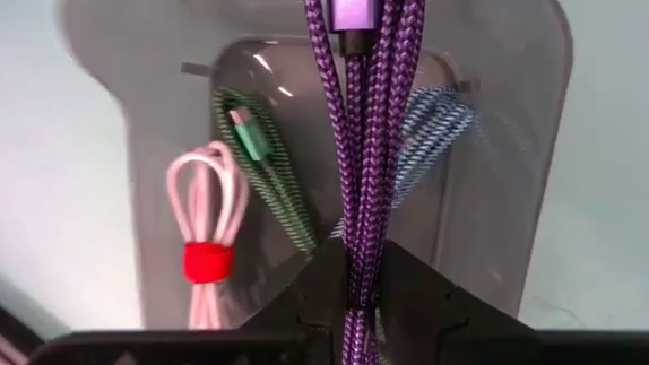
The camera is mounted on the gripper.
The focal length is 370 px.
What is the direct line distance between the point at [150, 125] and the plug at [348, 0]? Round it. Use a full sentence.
Measured point to point, the point at [150, 125] and the plug at [348, 0] are 15 centimeters apart.
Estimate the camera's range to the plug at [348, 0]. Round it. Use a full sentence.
In camera coordinates, the plug at [348, 0] has a depth of 8 centimeters.
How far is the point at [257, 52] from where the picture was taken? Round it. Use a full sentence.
The point at [257, 52] sits 17 centimeters from the camera.
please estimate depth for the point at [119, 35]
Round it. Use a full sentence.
Measured from the camera, the point at [119, 35] is 18 centimeters away.
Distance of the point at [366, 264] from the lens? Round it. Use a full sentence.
The point at [366, 264] lies at roughly 9 centimeters from the camera.
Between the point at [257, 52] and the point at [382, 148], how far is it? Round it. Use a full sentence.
In the real scene, the point at [382, 148] and the point at [257, 52] are separated by 11 centimeters, point to point.
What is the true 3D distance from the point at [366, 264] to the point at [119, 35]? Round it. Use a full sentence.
A straight line from the point at [366, 264] to the point at [119, 35] would be 17 centimeters long.
